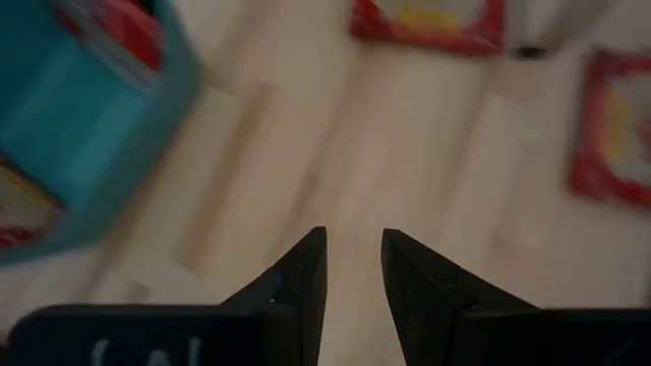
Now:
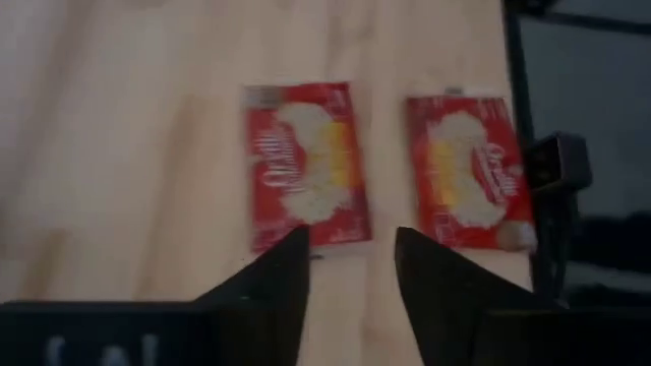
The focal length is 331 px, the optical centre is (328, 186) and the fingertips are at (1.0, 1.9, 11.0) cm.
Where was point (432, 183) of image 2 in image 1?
[597, 136]
